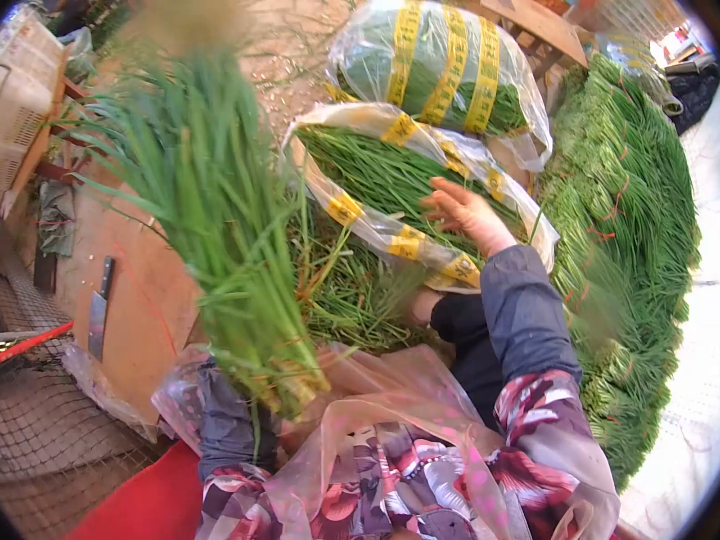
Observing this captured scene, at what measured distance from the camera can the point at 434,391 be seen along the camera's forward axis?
423mm

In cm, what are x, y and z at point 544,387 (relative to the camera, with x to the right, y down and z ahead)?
(20.3, 12.7, 23.2)

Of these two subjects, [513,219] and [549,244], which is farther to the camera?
[513,219]

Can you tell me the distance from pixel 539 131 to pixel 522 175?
0.253 meters

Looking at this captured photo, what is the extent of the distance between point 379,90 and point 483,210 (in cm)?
45.4

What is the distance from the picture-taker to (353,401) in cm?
22.1

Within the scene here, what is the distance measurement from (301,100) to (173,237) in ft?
2.436

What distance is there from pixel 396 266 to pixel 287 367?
42.1 centimetres

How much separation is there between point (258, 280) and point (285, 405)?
14.0cm

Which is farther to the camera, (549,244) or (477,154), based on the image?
(477,154)

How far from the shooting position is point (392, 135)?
613 mm

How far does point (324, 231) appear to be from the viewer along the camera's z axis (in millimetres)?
683

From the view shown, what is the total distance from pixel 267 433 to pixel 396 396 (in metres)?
0.198

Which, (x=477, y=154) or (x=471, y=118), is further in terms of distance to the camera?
(x=471, y=118)

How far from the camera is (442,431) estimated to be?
20.0 cm

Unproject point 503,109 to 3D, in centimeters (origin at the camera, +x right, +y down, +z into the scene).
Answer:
(39.1, -42.6, 57.7)

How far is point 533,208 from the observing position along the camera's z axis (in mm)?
469

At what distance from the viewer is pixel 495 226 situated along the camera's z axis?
0.329m

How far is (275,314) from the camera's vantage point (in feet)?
0.813

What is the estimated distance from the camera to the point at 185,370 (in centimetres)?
34.5

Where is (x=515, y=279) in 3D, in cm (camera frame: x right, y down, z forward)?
(19.0, 1.2, 29.9)

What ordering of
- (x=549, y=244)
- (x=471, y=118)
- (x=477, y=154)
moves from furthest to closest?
(x=471, y=118), (x=477, y=154), (x=549, y=244)

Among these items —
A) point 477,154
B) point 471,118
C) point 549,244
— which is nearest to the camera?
point 549,244
